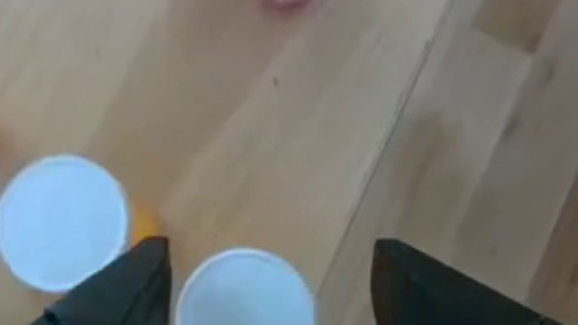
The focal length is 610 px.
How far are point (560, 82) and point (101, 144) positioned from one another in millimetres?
265

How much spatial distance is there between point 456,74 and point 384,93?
17.2cm

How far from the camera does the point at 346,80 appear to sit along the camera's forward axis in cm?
18.6

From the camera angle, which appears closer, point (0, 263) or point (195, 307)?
point (195, 307)

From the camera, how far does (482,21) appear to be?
350 mm

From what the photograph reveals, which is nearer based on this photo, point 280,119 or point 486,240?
point 280,119

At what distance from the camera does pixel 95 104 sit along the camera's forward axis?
18.1 cm

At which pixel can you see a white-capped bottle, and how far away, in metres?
(242, 318), 0.112 metres

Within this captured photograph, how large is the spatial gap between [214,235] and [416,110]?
19.2cm

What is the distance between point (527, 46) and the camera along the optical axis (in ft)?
1.15

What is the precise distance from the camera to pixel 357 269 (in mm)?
324

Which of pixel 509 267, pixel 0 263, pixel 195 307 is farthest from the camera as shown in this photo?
pixel 509 267

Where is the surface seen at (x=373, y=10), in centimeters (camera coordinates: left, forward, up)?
(-2.5, 19.0, 4.6)

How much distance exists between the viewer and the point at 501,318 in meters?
0.08

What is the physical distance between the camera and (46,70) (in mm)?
182

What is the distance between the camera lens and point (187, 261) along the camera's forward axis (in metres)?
0.17

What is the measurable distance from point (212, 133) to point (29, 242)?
7.6 centimetres

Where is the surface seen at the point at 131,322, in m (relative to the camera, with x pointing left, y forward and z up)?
(0.019, 0.073, -0.019)
